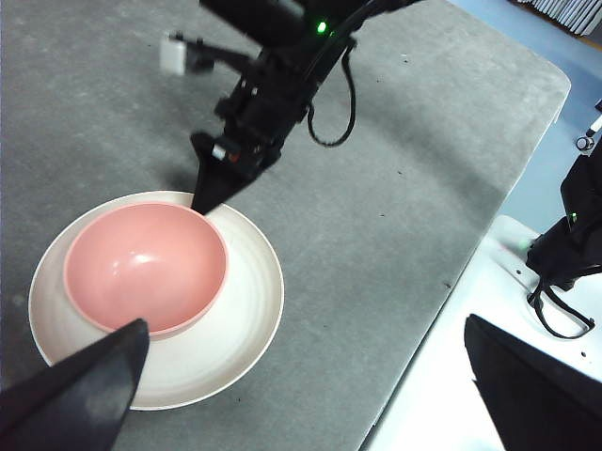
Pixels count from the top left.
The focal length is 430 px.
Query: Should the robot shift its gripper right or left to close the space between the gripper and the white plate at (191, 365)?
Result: left
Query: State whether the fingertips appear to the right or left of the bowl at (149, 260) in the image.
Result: right
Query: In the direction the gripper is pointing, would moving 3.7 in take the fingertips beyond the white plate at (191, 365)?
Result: nope
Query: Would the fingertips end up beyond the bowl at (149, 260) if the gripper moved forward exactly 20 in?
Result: yep
